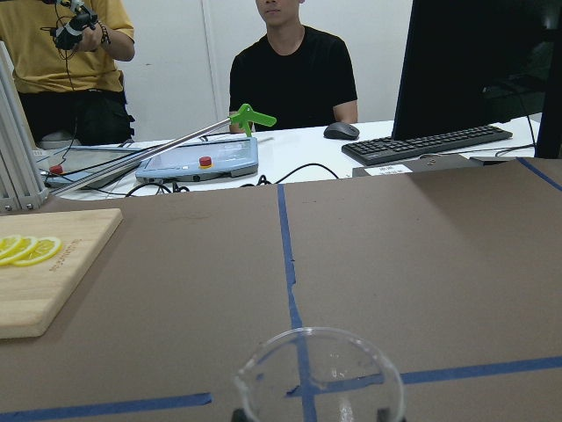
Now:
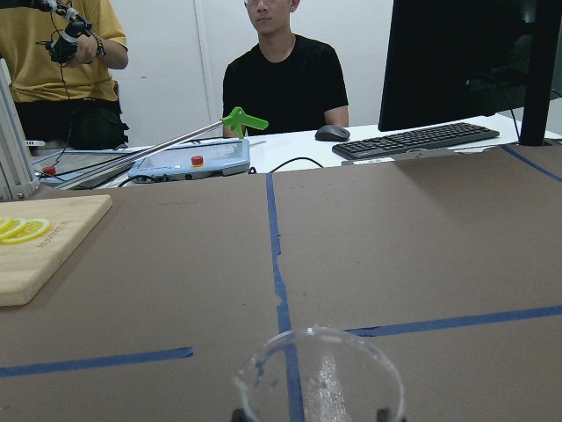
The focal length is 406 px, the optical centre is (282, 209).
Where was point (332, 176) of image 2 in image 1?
[345, 190]
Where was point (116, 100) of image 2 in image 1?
[121, 91]
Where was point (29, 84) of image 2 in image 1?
[33, 74]
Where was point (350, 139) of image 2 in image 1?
[360, 138]
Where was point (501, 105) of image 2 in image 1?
[518, 111]
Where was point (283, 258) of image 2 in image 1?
[298, 288]
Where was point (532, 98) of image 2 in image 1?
[551, 107]
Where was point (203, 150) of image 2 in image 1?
[210, 149]
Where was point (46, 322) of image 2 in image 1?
[61, 357]
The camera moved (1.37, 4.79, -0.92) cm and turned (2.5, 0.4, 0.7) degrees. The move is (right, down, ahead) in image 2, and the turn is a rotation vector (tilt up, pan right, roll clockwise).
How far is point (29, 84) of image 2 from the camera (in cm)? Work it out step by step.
Match in image 1: (33, 74)
Lens distortion: small
Without the rotation = (33, 74) rotated by (-2.5, -0.4, -0.7) degrees = (31, 96)
Disparity in y = 96 - 84 = 12 px
Pixels from centre = 96 - 209 = -113 px
Depth = (focal length * move down - pixels from centre * move ahead) / disparity = (406 * 4.79 - (-113) * (-0.92)) / 12 = (1944.74 - 103.96) / 12 = 1840.78 / 12 = 153.4 cm
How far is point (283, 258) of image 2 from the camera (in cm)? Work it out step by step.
Match in image 1: (298, 288)
Lens distortion: small
Without the rotation = (298, 288) rotated by (-2.5, -0.4, -0.7) degrees = (296, 306)
Disparity in y = 306 - 258 = 48 px
Pixels from centre = 306 - 209 = 97 px
Depth = (focal length * move down - pixels from centre * move ahead) / disparity = (406 * 4.79 - 97 * (-0.92)) / 48 = (1944.74 - (-89.24)) / 48 = 2033.98 / 48 = 42.4 cm
